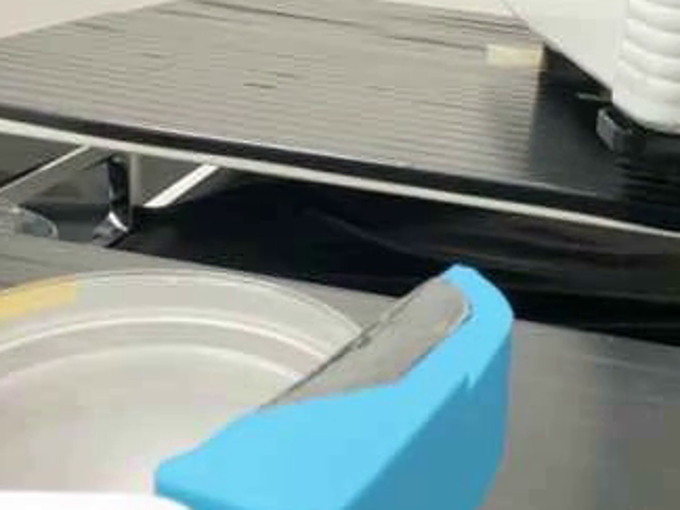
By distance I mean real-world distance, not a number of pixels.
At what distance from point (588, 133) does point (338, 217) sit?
30.0 cm

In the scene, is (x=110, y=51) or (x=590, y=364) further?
(x=110, y=51)

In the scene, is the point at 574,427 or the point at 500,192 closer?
the point at 574,427

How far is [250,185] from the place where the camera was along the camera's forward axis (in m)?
0.779

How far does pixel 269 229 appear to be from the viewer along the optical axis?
704mm

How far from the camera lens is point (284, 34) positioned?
69.7 cm

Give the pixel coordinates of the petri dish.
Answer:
(93,383)

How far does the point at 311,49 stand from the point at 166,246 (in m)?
0.168

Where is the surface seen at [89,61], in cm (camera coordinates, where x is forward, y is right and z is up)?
(53.3, -13.7, 10.7)

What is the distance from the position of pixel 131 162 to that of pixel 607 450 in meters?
0.577

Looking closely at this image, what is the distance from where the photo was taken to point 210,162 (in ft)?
1.334

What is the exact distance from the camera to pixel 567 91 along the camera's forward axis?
1.888ft

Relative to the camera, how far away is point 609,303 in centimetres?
65.5

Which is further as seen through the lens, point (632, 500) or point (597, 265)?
point (597, 265)

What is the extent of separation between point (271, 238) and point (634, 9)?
42.1 centimetres

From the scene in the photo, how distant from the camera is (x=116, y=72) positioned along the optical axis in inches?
20.27

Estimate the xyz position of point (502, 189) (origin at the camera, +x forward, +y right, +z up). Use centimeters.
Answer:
(37.5, 6.5, 2.6)

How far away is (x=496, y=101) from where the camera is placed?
0.528 m
